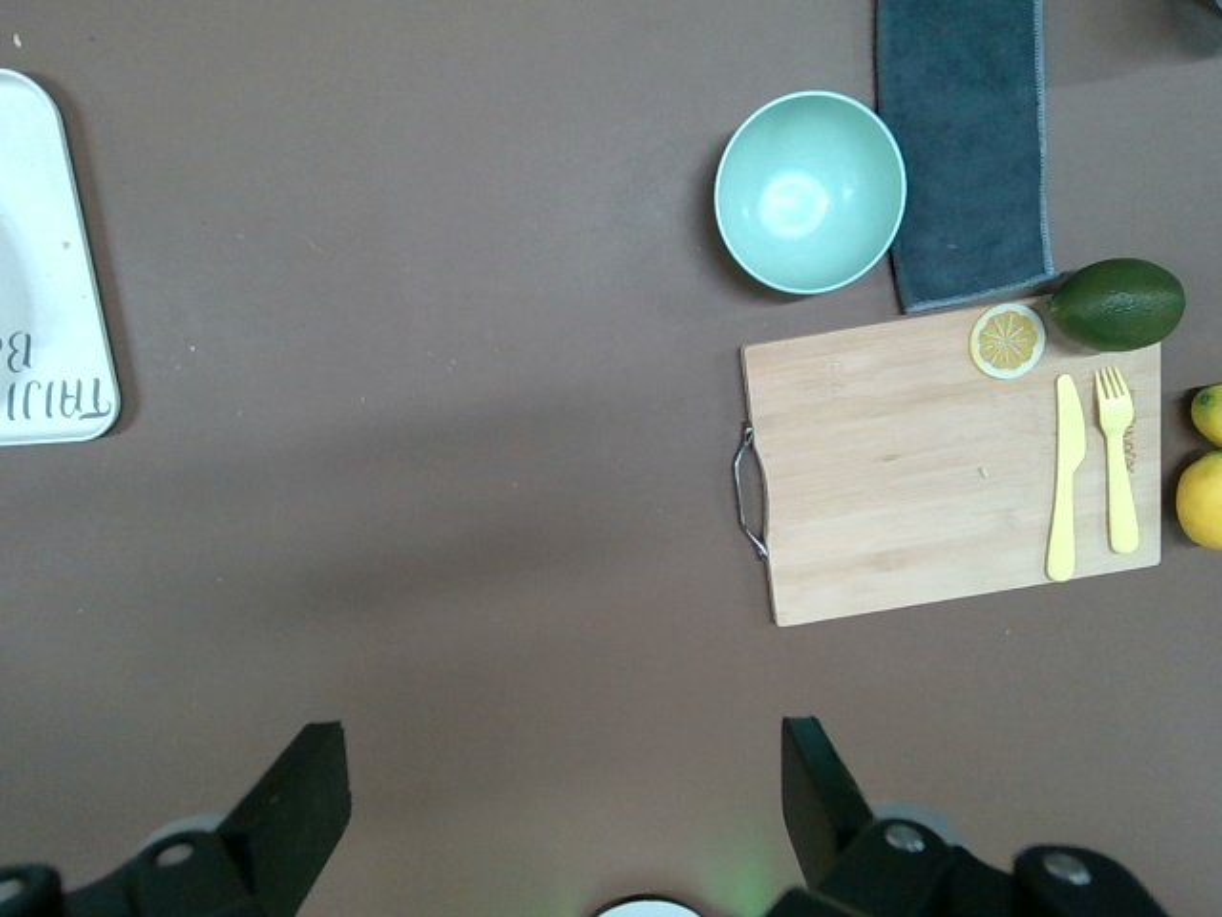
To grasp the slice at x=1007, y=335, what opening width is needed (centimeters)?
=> I'd put it at 5.8 centimeters.
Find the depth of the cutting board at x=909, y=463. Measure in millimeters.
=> About 587 millimeters.
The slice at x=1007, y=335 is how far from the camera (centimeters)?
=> Looks like 56.5 centimeters.
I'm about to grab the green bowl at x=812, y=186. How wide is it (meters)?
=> 0.131 meters or so.
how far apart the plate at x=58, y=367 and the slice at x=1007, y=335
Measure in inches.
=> Around 28.8 inches.
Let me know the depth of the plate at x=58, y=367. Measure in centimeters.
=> 56.5 centimeters or so.
